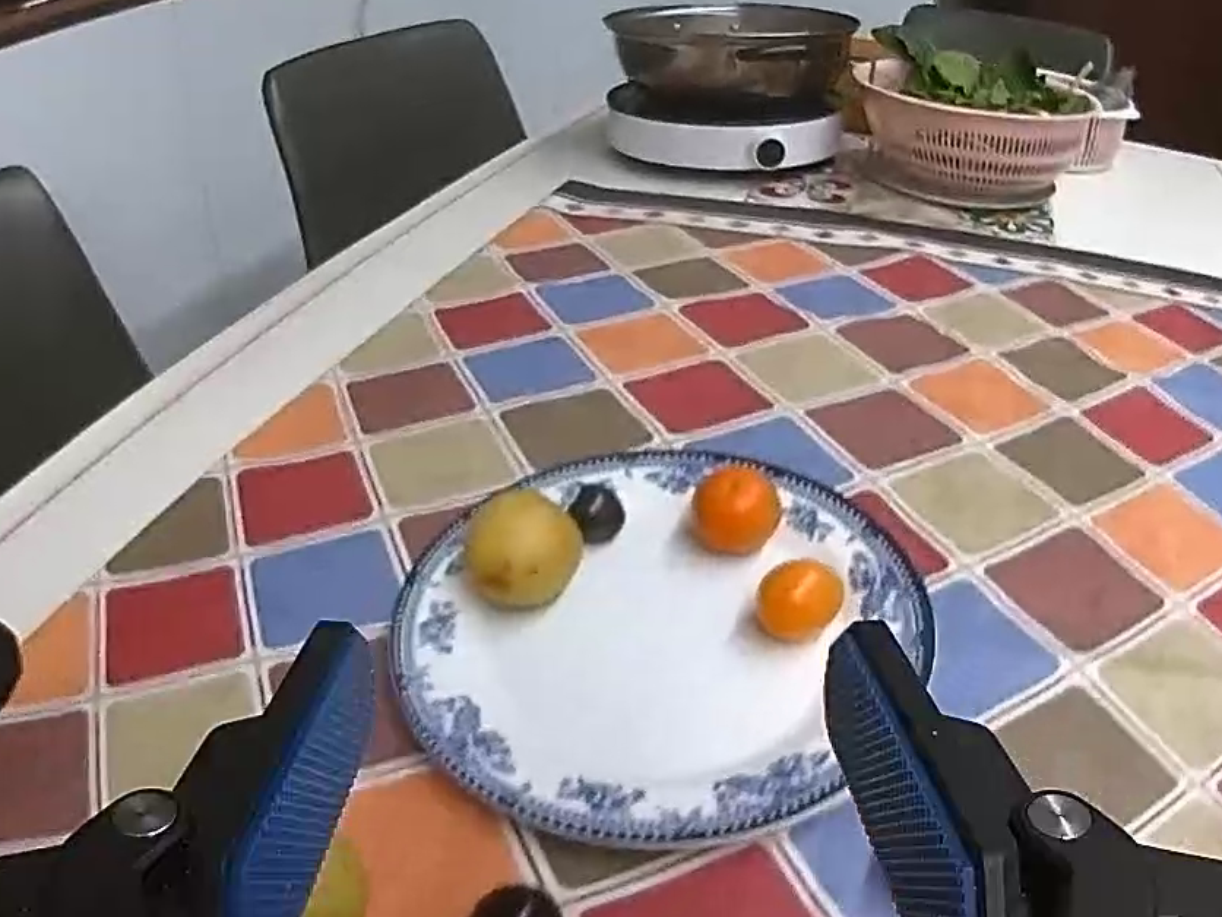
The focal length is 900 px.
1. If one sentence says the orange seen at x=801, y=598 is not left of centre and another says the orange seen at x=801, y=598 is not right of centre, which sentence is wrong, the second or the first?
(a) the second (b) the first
a
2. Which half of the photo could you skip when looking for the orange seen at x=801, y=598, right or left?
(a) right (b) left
b
